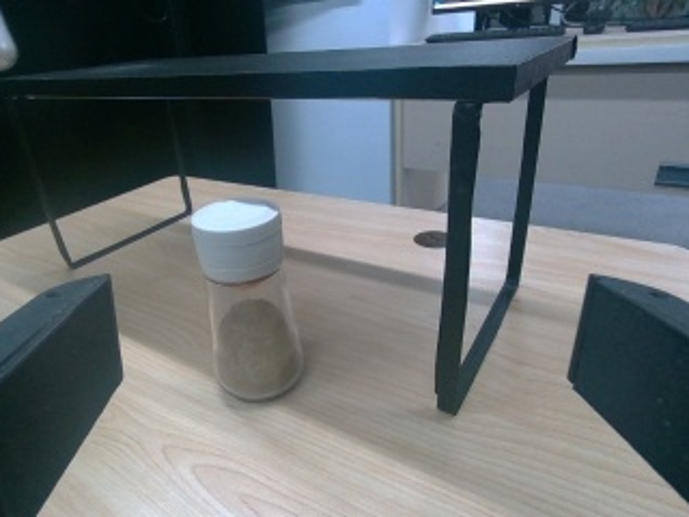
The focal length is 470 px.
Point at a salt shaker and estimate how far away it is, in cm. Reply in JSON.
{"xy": [237, 240], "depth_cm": 32.3}
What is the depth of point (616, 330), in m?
0.08
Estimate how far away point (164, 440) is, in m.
0.37
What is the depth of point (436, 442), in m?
0.34
